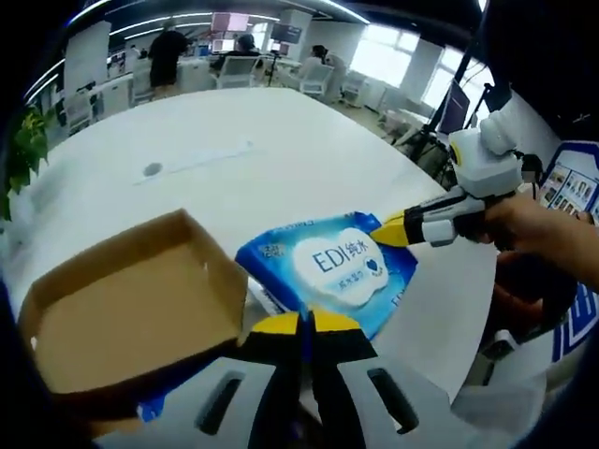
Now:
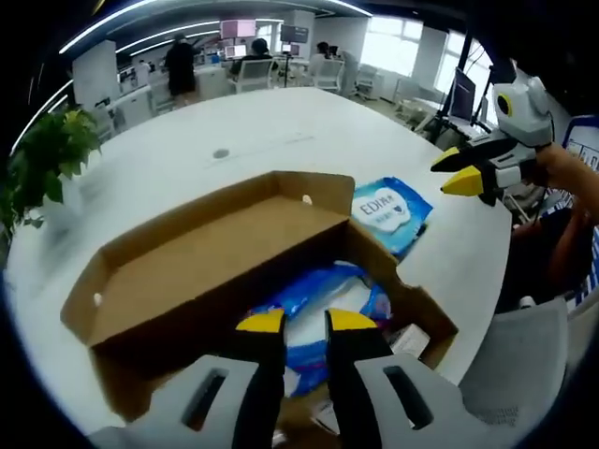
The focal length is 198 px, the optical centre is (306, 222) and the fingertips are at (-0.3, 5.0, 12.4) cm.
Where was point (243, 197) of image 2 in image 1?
[154, 242]
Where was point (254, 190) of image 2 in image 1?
[165, 232]
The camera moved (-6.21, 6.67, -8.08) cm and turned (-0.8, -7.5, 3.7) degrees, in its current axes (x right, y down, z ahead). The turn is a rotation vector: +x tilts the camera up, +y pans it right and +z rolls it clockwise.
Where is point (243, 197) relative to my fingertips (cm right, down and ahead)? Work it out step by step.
Same point in image 1: (154, 242)
Lens distortion: too large to triangulate
Estimated depth ≈ 27.5 cm
Right of the camera ≈ -9.1 cm
Down from the camera ≈ -3.6 cm
From the fingertips = (right, down, depth) - fingertips = (-9.1, -3.6, 27.5) - (-0.3, 5.0, 12.4) = (-8.8, -8.6, 15.1) cm
Is that point where the fingertips would close? no
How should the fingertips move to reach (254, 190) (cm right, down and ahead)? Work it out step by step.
Same point in image 1: (165, 232)
Lens distortion: too large to triangulate
Estimated depth ≈ 28.1 cm
Right of the camera ≈ -7.7 cm
Down from the camera ≈ -4.8 cm
From the fingertips = (right, down, depth) - fingertips = (-7.7, -4.8, 28.1) - (-0.3, 5.0, 12.4) = (-7.4, -9.8, 15.7) cm
Is that point where the fingertips would close? no
